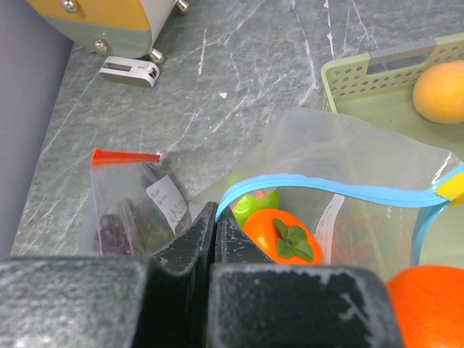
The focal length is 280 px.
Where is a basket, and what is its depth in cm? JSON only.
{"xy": [367, 86], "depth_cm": 40.3}
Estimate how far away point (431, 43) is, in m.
0.35
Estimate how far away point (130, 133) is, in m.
0.48
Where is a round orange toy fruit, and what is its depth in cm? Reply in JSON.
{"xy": [438, 88], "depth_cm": 33.4}
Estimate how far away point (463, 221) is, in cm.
34.7
